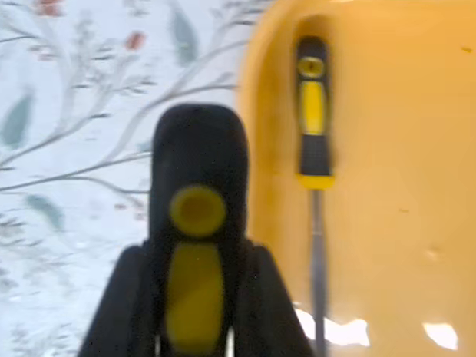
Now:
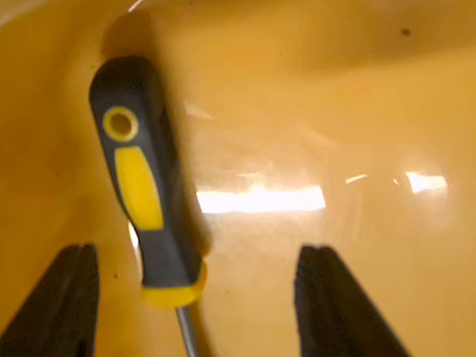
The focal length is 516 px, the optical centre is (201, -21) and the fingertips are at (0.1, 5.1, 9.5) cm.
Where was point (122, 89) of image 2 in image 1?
[319, 47]
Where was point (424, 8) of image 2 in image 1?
out of view
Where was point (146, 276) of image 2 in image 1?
[302, 167]
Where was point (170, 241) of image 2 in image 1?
[322, 145]
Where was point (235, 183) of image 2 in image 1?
[358, 124]
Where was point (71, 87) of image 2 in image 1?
[282, 46]
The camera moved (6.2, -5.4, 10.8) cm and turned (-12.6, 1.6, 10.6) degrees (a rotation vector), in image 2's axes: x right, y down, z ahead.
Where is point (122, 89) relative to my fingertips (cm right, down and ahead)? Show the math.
In image 1: (319, 47)
Lens distortion: small
Without the rotation = (319, 47) rotated by (12.6, -1.6, -10.6) degrees = (304, -88)
Disparity in x = 304 - 122 = 182 px
Pixels from centre = 304 - 201 = 103 px
Depth = (focal length · move right - pixels from centre · move ahead) / disparity = (516 · 6.2 - 103 · 10.8) / 182 = (3199.2 - 1112.4) / 182 = 2086.8 / 182 = 11.5 cm
Right of the camera ≈ -1.8 cm
Down from the camera ≈ 2.3 cm
Offset = (right, down, depth) - fingertips = (-1.8, 2.3, 11.5) - (0.1, 5.1, 9.5) = (-1.9, -2.8, 2.0) cm
Between the fingers? no
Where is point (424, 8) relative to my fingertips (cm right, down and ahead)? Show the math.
In image 1: out of view, so can't triangulate
Depth ≈ 11.7 cm
Right of the camera = (x - centre x) · depth / focal length = (424 - 201) · 11.7 / 516 = 5.1 cm
Down from the camera = (y - centre y) · depth / focal length = (8 - (-21)) · 11.7 / 516 = 0.7 cm
Offset = (right, down, depth) - fingertips = (5.1, 0.7, 11.7) - (0.1, 5.1, 9.5) = (5.0, -4.4, 2.2) cm
Between the fingers? no
